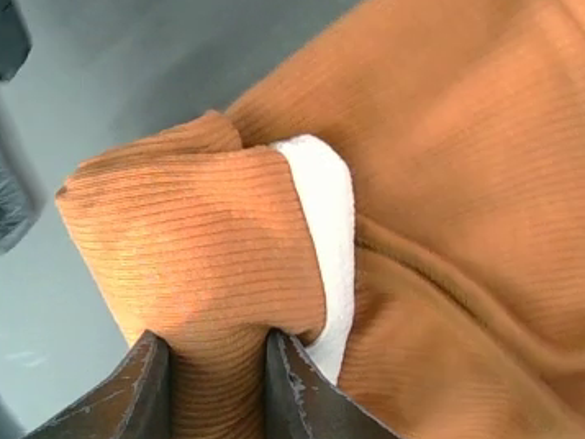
The distance from the fingertips to the orange cloth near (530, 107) is 8.3 cm.
